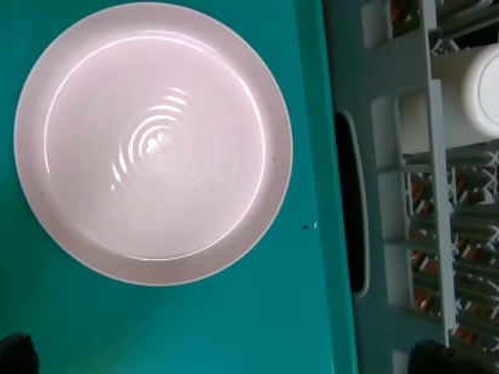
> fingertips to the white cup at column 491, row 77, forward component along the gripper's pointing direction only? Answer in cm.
Roughly 17.3 centimeters.
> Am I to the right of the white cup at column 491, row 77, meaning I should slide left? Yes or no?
No.
